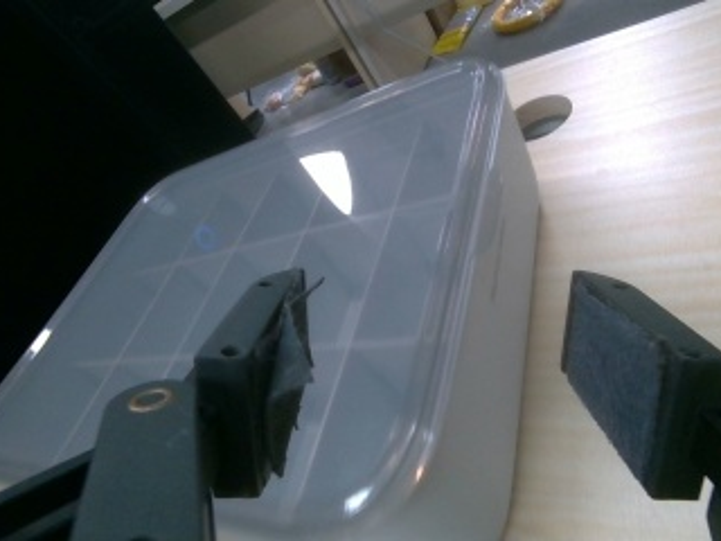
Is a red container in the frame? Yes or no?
No.
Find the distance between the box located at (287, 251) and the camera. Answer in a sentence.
Seen from the camera, the box located at (287, 251) lies at a depth of 29.0 centimeters.
